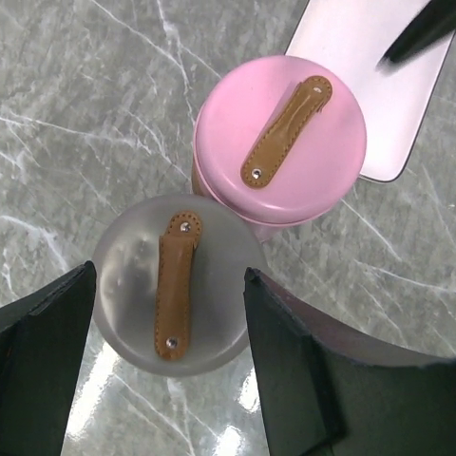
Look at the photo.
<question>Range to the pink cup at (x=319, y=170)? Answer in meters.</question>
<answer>0.223 meters.</answer>
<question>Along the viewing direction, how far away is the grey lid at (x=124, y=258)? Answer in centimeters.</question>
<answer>21.2 centimeters.</answer>
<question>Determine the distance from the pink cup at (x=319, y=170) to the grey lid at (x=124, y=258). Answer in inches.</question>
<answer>5.0 inches.</answer>
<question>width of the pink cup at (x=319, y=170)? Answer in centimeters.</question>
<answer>10.3 centimeters.</answer>
